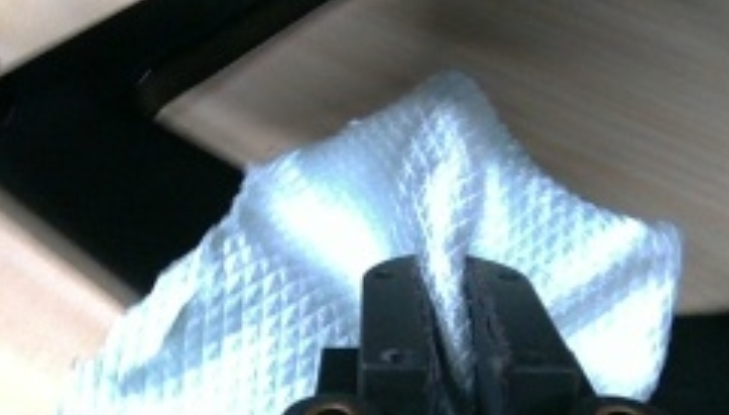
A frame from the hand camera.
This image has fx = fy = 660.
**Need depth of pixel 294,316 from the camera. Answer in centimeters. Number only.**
10.0

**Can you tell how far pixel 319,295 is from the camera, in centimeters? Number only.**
10.3

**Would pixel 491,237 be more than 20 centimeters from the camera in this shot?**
no

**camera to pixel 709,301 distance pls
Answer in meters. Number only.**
0.144

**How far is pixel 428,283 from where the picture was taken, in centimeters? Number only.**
9.7

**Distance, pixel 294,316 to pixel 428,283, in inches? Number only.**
0.8

